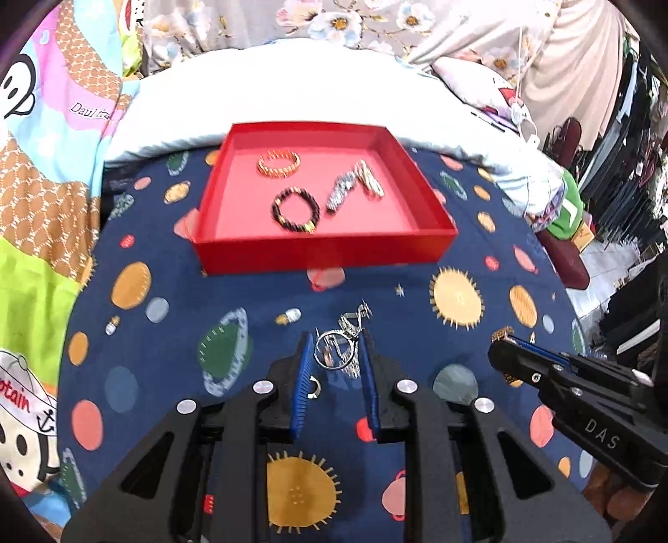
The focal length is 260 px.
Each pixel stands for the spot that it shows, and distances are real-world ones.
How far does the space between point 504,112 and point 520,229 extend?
799 millimetres

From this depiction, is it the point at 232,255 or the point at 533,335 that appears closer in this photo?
the point at 232,255

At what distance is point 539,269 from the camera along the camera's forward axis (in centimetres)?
30.3

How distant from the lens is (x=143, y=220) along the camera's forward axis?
252mm

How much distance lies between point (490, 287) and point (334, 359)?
0.661 feet

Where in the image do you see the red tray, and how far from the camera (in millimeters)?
[325,252], 221 millimeters

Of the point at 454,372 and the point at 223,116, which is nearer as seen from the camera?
the point at 454,372

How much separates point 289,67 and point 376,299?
0.774 m

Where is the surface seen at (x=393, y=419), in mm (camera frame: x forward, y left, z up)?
(66, -18, -44)

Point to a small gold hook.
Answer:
[313,386]

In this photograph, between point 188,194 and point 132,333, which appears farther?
point 188,194

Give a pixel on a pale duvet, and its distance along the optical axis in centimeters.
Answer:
[292,84], 48.1 centimeters

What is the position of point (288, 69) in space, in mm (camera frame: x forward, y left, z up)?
(586, 138, 607)

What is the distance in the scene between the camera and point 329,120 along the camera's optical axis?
1.230ft

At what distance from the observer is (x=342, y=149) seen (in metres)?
0.380

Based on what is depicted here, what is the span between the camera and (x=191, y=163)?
323mm

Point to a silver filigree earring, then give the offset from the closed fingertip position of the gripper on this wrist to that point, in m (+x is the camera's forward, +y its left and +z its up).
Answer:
(334, 355), offset (0.069, 0.000, -0.033)

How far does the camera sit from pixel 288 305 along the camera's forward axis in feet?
0.715

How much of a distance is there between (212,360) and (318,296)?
0.351 ft

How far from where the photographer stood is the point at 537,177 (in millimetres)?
500

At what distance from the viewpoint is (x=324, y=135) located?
358mm
